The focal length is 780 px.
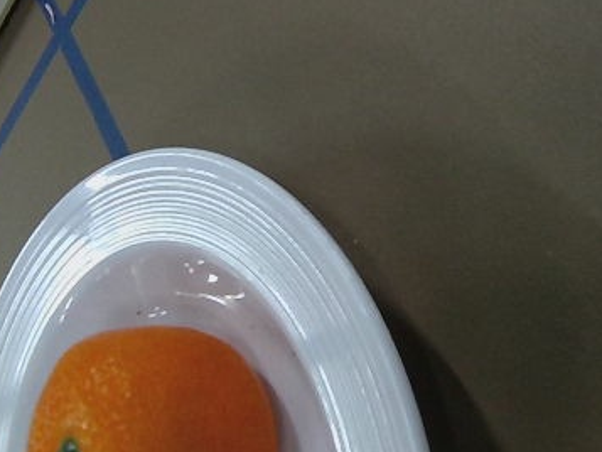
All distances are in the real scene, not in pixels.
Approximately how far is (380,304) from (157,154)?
0.083 m

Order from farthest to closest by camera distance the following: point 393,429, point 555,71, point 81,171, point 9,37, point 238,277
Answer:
point 9,37 > point 81,171 > point 238,277 > point 555,71 > point 393,429

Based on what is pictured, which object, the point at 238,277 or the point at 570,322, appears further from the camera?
the point at 238,277

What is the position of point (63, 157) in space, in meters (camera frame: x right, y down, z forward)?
(-0.107, -0.031, 0.355)

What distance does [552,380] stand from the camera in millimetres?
188

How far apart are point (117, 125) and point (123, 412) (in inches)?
6.17

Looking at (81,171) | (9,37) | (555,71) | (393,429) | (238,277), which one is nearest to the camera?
(393,429)

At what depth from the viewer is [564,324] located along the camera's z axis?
187 mm

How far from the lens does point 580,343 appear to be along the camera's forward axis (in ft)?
0.603

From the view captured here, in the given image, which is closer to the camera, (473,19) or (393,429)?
(393,429)

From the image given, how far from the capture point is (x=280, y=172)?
0.848 ft

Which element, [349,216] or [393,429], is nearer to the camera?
[393,429]

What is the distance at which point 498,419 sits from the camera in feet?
0.644

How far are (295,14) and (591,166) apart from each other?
0.391ft

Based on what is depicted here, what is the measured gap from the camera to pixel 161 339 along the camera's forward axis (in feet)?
0.732

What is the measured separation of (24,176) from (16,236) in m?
0.029

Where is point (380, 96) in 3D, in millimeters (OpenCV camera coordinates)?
(24, -39, 233)

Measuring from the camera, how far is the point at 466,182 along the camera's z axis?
0.687 feet

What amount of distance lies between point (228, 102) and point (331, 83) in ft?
0.161

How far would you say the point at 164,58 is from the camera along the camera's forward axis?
311 millimetres

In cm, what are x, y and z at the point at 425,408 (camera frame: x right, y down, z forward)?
(3.4, 4.9, 21.1)

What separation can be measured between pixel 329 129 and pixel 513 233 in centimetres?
7.3

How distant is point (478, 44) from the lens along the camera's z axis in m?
0.211
